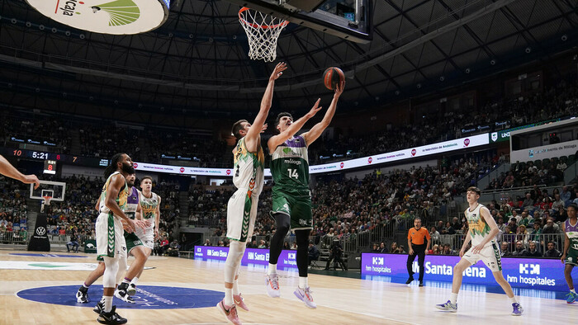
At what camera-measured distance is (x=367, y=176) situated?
32219mm

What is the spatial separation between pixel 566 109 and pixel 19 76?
37044mm

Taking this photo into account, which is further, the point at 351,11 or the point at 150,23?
the point at 150,23

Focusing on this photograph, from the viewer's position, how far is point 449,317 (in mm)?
6672

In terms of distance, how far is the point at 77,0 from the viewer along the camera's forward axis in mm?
9602

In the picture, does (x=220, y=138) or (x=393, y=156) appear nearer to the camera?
(x=393, y=156)

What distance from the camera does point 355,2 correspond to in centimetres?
851

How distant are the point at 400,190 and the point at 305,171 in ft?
71.6

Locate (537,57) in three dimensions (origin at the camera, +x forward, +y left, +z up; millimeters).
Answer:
(25453, -13294, 5641)

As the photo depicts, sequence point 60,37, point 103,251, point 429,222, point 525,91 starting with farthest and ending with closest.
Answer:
1. point 60,37
2. point 525,91
3. point 429,222
4. point 103,251

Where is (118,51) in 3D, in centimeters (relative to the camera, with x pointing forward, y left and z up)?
(3434, 1233, 803)

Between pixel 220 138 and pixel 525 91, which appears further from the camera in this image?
pixel 220 138

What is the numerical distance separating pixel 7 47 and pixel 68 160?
9.59m

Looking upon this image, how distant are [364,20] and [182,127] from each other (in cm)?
3722

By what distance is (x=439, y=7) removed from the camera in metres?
24.5

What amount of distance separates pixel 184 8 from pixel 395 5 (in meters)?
13.0

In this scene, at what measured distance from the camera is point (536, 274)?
42.0 feet

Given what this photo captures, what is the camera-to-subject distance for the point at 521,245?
1396cm

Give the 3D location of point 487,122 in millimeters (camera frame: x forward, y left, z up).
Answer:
(26375, -11025, 2223)

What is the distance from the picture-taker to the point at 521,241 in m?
14.2

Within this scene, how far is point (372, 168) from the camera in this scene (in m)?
34.9

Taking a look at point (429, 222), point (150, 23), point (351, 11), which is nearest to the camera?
point (351, 11)

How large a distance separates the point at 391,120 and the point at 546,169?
15459 millimetres
